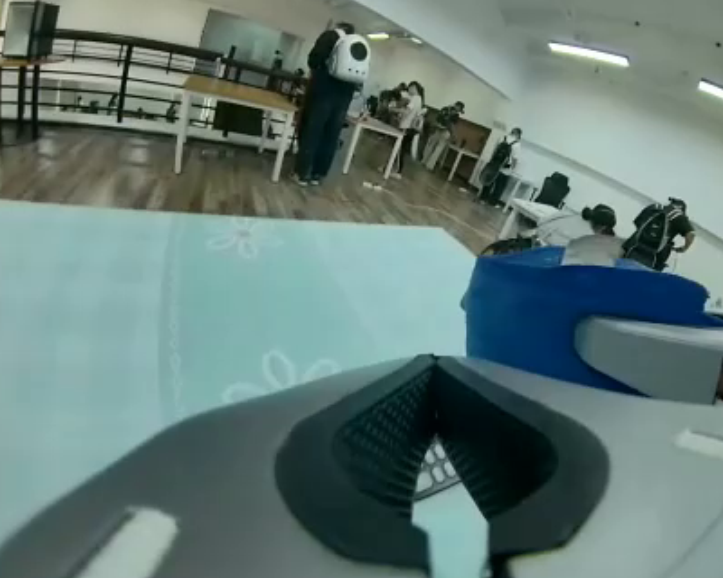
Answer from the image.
I need to know: is the cloth at (572,306) nearer the camera than point (387,338) is?
Yes.

Find the distance between point (667,112) and the camera. Measure in cm. Digits only.
189.3

How do point (230,378) and point (667,338) compare, which is closer to the camera?
point (667,338)

What distance separates point (234,172) from the camera? Measure in cm. Digits only.
249.8

depth from camera for point (655,354)
Measure in cm. Digits only.
7.5

How far apart are the cloth at (572,306) and point (387,338) in real space, point to point? Measure in cm. Digits only.
34.4

Point (333,55) and point (230,378): distance? Measure in cm. Digits only.
256.4

Along the viewing direction, how far away is point (333,55)? Measure in cm. Digits only.
184.8

